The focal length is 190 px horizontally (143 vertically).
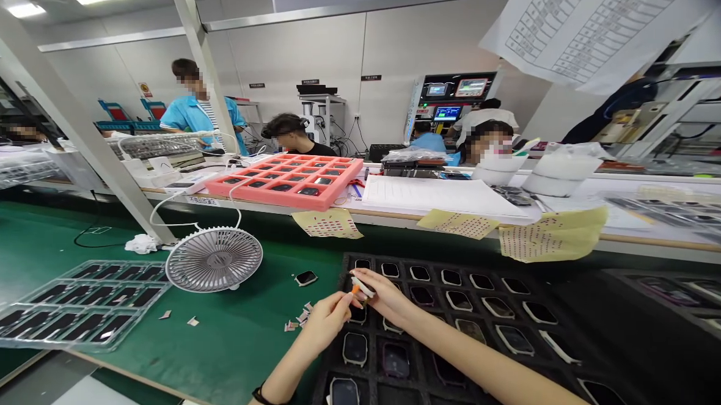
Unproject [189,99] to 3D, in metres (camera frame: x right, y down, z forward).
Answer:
(-1.188, -0.961, 1.164)

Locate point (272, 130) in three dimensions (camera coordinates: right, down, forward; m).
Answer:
(-0.502, -0.546, 1.032)

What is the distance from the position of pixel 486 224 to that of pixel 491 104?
283.0 centimetres

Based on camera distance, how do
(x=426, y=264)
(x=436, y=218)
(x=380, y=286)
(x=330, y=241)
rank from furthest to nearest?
1. (x=330, y=241)
2. (x=426, y=264)
3. (x=436, y=218)
4. (x=380, y=286)

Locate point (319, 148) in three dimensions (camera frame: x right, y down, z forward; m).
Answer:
(-0.273, -0.474, 1.263)

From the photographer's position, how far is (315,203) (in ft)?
1.228

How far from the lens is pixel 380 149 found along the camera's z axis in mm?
2530

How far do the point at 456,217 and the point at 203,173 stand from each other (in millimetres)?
643

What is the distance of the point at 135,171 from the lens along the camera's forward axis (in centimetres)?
41.6

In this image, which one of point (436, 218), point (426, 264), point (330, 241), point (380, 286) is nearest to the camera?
point (380, 286)

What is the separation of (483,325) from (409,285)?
139mm

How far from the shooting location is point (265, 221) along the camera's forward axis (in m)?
0.985

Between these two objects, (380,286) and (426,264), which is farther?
(426,264)

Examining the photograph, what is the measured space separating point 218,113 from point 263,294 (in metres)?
0.840

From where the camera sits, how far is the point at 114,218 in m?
0.634

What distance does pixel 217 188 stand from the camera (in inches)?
16.20

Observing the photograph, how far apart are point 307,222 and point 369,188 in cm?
19.0

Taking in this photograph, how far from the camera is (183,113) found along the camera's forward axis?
117.6 cm

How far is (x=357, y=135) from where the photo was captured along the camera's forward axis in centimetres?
333.2

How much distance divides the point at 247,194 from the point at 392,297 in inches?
14.79

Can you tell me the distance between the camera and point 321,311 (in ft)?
0.955

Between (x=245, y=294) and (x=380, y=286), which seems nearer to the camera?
(x=380, y=286)

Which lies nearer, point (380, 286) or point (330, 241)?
point (380, 286)
